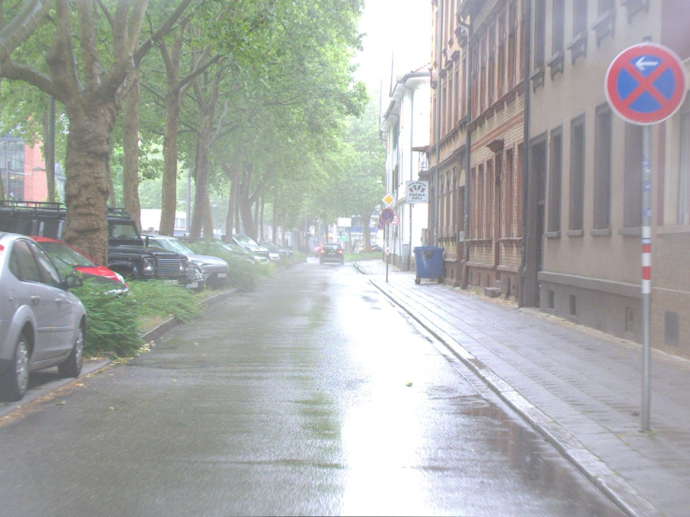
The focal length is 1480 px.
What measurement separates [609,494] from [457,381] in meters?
6.95

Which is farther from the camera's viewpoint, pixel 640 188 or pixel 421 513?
pixel 640 188

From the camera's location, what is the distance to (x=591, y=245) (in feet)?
81.7

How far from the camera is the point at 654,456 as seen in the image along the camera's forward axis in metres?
10.1

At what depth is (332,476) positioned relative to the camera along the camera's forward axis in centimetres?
909

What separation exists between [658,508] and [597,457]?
229cm

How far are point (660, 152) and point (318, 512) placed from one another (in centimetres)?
1250

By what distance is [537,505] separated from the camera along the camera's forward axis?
8390 mm

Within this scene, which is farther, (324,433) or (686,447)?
(324,433)

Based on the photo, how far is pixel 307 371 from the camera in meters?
16.2

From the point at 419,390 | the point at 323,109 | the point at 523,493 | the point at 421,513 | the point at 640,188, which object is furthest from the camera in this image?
the point at 323,109

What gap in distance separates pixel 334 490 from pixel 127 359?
31.8 ft

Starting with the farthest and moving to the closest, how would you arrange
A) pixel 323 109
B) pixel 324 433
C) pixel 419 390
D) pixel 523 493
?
1. pixel 323 109
2. pixel 419 390
3. pixel 324 433
4. pixel 523 493

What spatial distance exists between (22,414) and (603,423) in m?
4.60

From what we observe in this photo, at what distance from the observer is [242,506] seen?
8.05 meters

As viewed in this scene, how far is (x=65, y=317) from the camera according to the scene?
14.1 meters

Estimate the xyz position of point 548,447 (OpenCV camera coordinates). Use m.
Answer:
(1.48, 1.37, 10.77)

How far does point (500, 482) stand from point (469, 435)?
2186mm

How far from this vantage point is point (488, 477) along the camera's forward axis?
9312mm

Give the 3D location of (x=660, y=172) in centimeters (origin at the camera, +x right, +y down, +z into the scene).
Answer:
(415, -112, 1942)

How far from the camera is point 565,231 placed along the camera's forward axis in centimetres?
2730

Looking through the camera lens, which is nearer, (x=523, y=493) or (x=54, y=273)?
(x=523, y=493)

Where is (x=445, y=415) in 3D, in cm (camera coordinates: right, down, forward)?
(84, 130, 1233)
